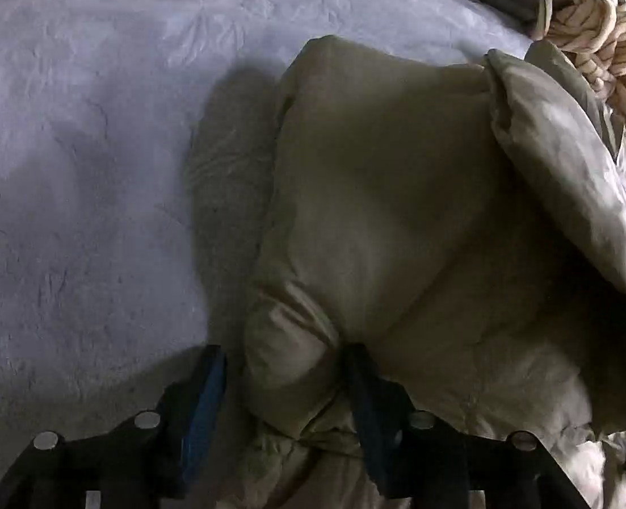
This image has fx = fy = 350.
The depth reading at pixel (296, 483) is 95 millimeters.
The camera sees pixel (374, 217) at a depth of 114 millimeters.
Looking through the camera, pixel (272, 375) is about 101 millimeters away.
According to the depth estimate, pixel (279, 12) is 185 millimeters from the camera.
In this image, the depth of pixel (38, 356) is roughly 87 millimeters.
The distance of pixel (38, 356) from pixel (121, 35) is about 163 millimeters.
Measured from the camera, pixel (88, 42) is 131 millimeters away.
